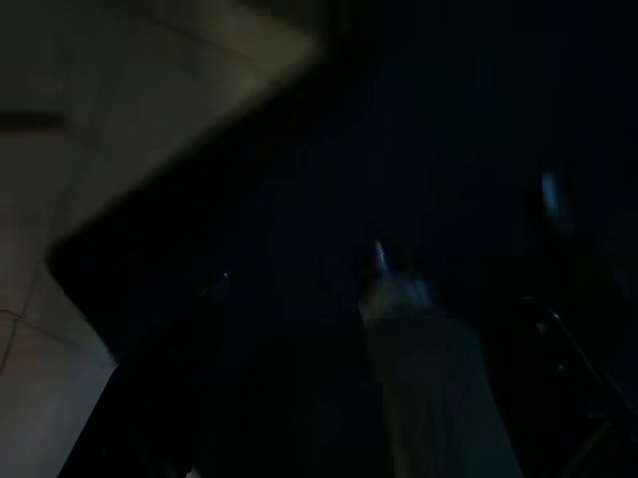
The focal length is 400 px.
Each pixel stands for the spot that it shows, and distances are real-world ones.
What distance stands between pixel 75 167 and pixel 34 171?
0.092 metres

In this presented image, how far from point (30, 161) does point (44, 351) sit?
0.392 m

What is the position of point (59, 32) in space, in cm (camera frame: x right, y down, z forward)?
(-52.3, -41.8, 80.3)

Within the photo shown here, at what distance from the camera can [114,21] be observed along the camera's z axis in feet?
2.586

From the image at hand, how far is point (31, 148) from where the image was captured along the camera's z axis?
32.53 inches

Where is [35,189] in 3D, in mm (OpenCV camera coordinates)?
(-587, -102, 825)

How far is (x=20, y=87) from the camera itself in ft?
2.696

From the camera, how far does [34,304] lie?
2.622 ft

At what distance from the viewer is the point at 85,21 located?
2.609 ft

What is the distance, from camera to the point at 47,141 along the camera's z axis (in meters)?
0.825

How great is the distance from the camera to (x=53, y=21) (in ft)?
2.629

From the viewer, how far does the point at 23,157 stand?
2.715 ft

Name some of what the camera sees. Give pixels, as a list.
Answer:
- pale floor tile [114,111]
